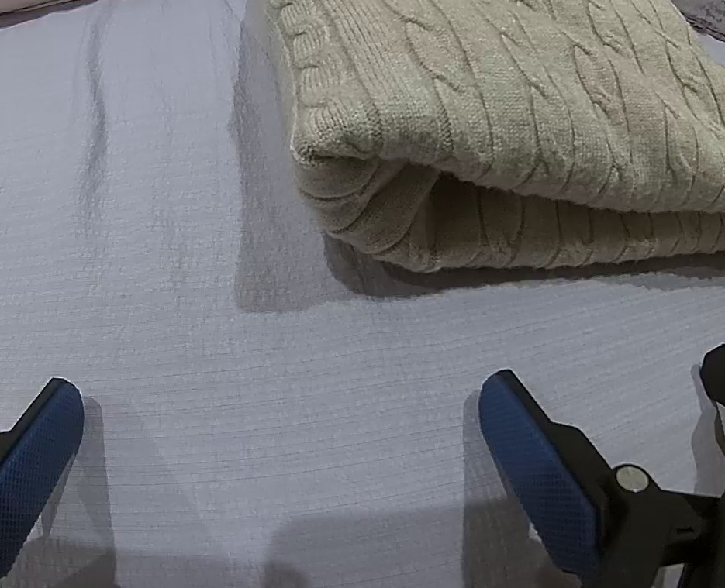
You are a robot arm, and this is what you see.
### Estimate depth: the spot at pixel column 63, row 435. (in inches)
Approx. 3.6 inches.

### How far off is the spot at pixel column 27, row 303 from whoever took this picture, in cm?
Approx. 12.0 centimetres.

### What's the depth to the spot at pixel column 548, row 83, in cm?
Approx. 10.7 centimetres.

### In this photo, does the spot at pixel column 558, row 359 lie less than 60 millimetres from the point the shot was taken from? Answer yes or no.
No.

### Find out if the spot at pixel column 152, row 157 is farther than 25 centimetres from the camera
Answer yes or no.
No.

